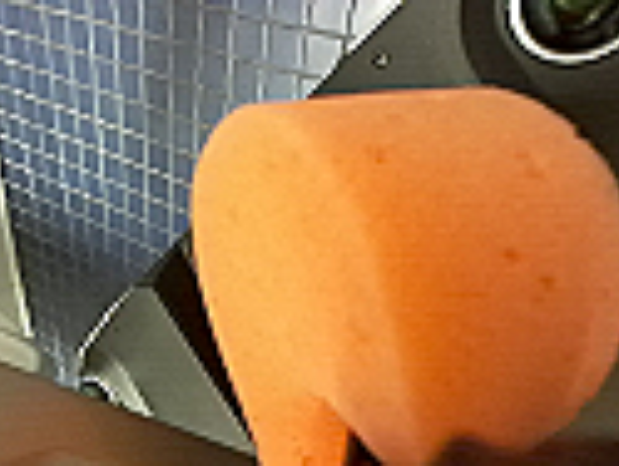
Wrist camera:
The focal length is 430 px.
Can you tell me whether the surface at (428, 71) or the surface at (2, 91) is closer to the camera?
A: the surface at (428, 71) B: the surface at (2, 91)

A

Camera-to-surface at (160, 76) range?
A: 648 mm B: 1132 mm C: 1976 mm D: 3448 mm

A

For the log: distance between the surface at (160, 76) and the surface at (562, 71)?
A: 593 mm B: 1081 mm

A

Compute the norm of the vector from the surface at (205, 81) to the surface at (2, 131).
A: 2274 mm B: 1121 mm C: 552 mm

C

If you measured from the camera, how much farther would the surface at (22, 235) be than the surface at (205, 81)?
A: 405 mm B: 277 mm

A

